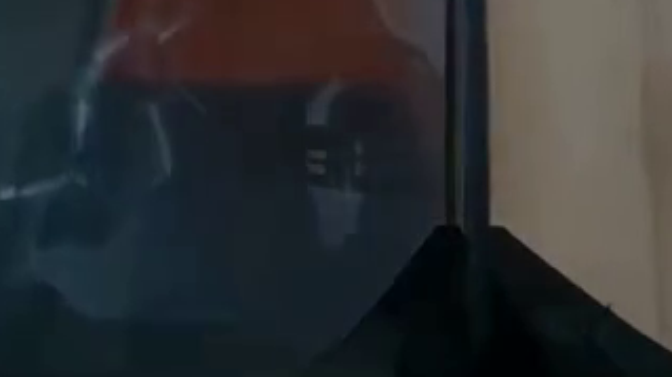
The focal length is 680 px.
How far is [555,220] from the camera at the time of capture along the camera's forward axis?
43.1 centimetres

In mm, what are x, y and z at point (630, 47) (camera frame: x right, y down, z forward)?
(199, -95, 436)

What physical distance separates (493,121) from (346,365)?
0.422 metres

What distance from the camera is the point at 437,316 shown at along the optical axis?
2.93 inches

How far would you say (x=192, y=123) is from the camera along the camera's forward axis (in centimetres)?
21.7

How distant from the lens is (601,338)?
0.068 meters

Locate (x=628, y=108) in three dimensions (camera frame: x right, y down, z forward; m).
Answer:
(0.192, -0.052, 0.427)

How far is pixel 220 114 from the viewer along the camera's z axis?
21.5 centimetres

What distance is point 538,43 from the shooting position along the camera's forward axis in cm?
46.7

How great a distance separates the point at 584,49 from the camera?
0.451 meters

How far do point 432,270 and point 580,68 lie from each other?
0.405 metres

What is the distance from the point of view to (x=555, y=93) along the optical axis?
1.485 feet

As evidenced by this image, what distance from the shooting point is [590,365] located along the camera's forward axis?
0.062m

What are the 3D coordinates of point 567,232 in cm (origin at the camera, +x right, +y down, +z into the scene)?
(14.9, 2.8, 42.6)
